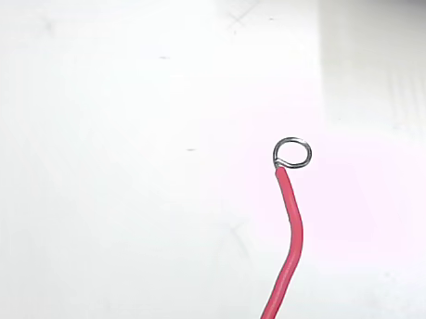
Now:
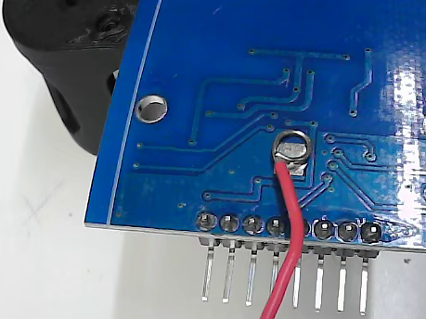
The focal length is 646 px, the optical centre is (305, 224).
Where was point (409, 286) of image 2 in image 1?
out of view
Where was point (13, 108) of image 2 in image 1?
out of view
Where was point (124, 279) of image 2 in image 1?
[332, 53]
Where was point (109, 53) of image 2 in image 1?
out of view
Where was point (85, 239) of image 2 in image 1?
[295, 32]
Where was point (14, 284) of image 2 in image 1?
[235, 61]
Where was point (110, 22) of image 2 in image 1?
out of view
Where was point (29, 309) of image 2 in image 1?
[252, 75]
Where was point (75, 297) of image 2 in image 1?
[293, 65]
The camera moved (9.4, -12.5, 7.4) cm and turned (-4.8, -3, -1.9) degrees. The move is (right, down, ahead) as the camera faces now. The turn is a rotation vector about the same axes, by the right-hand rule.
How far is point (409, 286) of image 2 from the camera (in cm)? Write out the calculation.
Match in image 1: out of view, so can't triangulate
Estimated depth ≈ 21.2 cm
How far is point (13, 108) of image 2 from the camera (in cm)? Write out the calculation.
Match in image 1: out of view, so can't triangulate
Estimated depth ≈ 24.4 cm
